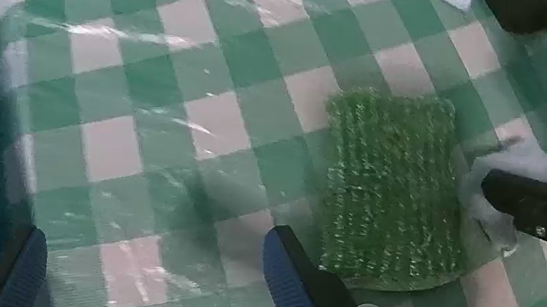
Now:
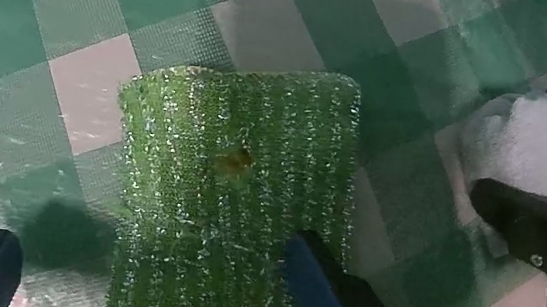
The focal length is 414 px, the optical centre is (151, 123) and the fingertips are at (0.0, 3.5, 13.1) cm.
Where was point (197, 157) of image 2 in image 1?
[374, 135]
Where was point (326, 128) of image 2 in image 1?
[438, 124]
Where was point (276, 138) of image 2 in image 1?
[413, 128]
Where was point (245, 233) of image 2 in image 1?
[398, 176]
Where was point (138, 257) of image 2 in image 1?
[344, 187]
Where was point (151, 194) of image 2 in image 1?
[349, 154]
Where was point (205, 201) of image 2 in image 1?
[378, 157]
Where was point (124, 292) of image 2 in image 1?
[337, 205]
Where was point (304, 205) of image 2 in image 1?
[429, 163]
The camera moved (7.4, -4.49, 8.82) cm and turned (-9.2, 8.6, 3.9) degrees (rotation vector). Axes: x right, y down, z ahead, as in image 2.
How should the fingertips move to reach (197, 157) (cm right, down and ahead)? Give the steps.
In image 1: (374, 135)
Lens distortion: too large to triangulate
Depth ≈ 11.9 cm
Right of the camera = (x - centre x) × depth / focal length = (197 - 151) × 11.9 / 414 = 1.3 cm
Down from the camera = (y - centre y) × depth / focal length = (157 - 123) × 11.9 / 414 = 1.0 cm
From the fingertips = (right, down, depth) - fingertips = (1.3, 1.0, 11.9) - (0.0, 3.5, 13.1) = (1.3, -2.5, -1.2) cm
Is that point where the fingertips would close? no
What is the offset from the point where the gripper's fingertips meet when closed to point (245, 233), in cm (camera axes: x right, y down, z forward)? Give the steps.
In image 1: (398, 176)
Lens distortion: large, but it has little effect on this depth
Corrected for the turn = (398, 176) rotated by (9.2, -8.6, -3.9) degrees = (320, 94)
Shift in y = 94 - 233 = -139 px
Pixels from centre = 94 - 123 = -29 px
Depth = (focal length × move down - pixels from centre × move ahead) / shift = (414 × (-4.49) - (-29) × 8.82) / (-139) = (-1858.86 - (-255.78)) / (-139) = -1603.08 / (-139) = 11.5 cm
Right of the camera ≈ 2.7 cm
Down from the camera ≈ 3.2 cm
From the fingertips = (right, down, depth) - fingertips = (2.7, 3.2, 11.5) - (0.0, 3.5, 13.1) = (2.7, -0.3, -1.6) cm
Is that point where the fingertips would close? maybe
